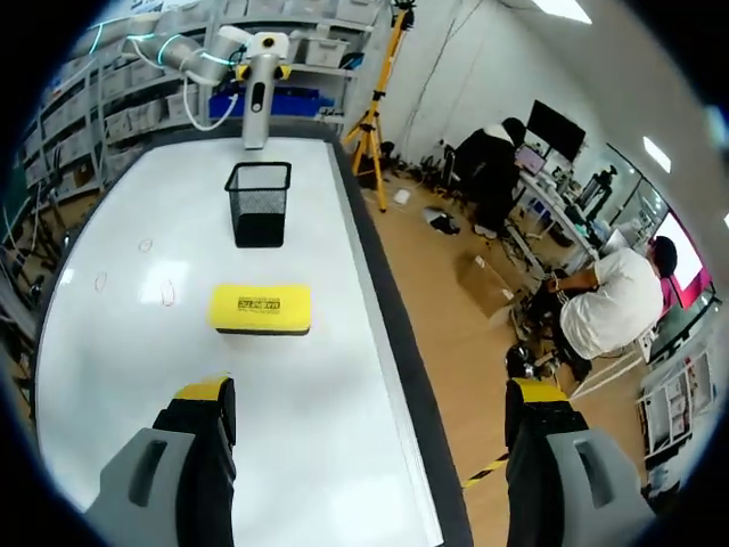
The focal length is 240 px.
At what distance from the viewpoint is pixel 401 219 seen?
1.847m

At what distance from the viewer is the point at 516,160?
61.25 inches

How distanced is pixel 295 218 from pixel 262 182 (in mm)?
89

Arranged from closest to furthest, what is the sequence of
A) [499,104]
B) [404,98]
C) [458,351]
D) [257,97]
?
[257,97], [458,351], [404,98], [499,104]

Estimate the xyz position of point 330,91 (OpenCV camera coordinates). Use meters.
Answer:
(-0.365, -1.726, 1.704)

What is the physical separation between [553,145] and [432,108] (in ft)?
4.409

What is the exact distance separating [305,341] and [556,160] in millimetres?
3952

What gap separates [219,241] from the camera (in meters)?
0.296

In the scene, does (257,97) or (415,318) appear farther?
(415,318)

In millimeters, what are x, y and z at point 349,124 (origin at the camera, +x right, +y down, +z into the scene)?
(-177, -1282, 1703)

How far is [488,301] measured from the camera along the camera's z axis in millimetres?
1396

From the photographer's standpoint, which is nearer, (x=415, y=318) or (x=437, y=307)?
(x=415, y=318)

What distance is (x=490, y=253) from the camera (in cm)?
192.8

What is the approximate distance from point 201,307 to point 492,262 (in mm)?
1731

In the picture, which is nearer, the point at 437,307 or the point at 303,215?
the point at 303,215

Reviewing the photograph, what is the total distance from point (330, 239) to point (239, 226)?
5.37 inches

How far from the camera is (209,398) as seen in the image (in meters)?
0.067

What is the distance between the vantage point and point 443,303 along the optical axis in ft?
4.633

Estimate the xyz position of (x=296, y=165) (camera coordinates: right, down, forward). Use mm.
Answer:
(-164, -252, 476)

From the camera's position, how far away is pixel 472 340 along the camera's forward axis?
1.295m

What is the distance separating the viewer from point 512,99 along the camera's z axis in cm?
202.7

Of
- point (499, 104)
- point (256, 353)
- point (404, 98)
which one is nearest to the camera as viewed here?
point (256, 353)

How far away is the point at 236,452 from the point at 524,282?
1.841 m
